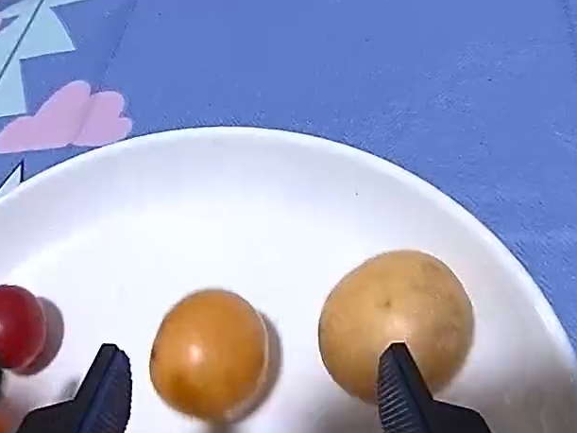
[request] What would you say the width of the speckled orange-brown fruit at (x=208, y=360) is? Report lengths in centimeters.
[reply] roughly 3.3 cm
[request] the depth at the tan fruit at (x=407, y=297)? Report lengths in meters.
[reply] roughly 0.153 m
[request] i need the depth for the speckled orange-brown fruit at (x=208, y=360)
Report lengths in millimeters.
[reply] roughly 158 mm
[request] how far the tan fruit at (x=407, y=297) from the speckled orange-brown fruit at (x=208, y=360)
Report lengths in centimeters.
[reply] roughly 5.8 cm
